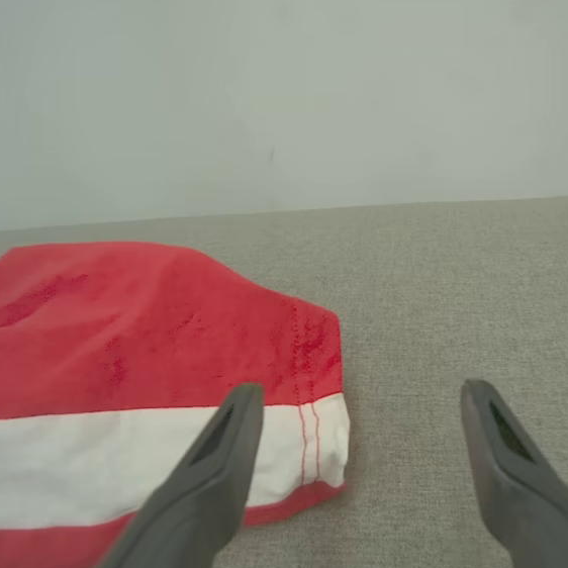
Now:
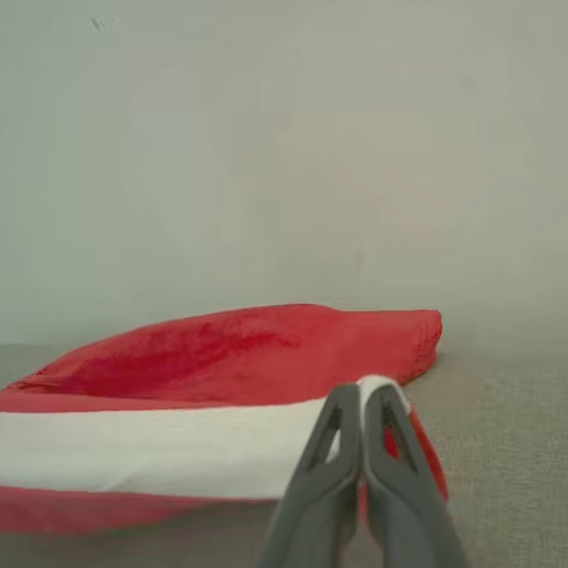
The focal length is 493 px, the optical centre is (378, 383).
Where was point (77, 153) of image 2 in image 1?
out of view
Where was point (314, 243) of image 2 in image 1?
[228, 125]
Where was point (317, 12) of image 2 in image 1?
out of view
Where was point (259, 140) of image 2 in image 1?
[178, 21]
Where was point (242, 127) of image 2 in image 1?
[162, 8]
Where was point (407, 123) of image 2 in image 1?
[313, 13]
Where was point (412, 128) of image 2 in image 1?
[317, 18]
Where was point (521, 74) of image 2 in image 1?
out of view
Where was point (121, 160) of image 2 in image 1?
[34, 36]
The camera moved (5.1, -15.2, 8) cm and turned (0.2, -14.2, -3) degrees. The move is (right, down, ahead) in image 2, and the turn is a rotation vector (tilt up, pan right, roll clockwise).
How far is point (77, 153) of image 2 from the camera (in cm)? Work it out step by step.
Same point in image 1: out of view, so can't triangulate
Depth by eye ≈ 49.8 cm
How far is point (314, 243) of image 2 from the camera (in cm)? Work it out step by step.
Same point in image 1: (228, 125)
Lens distortion: small
Corrected for the turn = (228, 125) rotated by (-0.2, 14.2, 3) degrees = (368, 133)
Disparity in y = 133 − 243 = -110 px
Pixels from centre = 133 − 383 = -250 px
Depth = (focal length × move down − pixels from centre × move ahead) / disparity = (493 × (-15.2) − (-250) × 8) / (-110) = (-7493.6 − (-2000)) / (-110) = -5493.6 / (-110) = 49.9 cm
